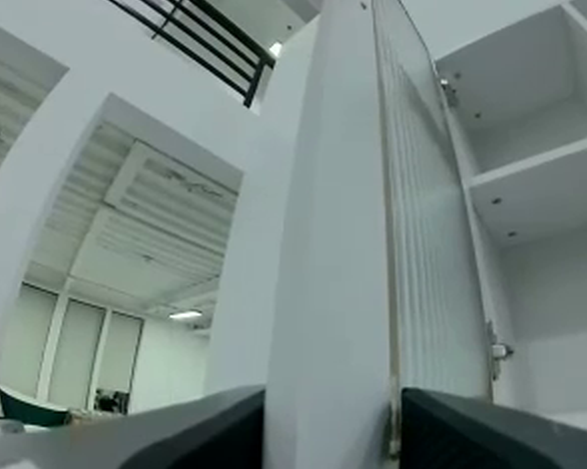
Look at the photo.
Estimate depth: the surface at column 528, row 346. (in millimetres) 384 mm
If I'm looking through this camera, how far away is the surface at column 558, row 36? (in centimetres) 36.3 cm
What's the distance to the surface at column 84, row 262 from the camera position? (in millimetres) 3700 mm
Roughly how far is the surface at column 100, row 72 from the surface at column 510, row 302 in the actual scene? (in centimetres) 166.0 cm
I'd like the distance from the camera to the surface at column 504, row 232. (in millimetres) 430 mm
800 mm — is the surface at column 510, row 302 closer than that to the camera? Yes
